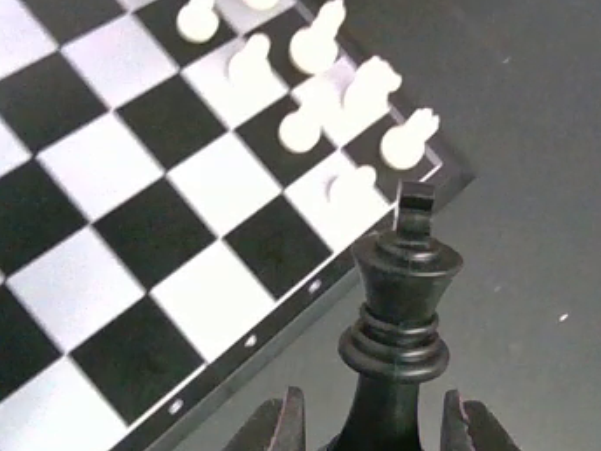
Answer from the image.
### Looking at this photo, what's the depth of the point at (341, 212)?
It's about 273 millimetres away.

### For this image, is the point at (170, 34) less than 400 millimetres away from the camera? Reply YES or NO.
YES

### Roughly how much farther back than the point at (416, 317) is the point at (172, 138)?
180 millimetres.

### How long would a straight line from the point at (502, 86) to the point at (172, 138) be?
Around 168 millimetres.

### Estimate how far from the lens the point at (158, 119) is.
266 millimetres.

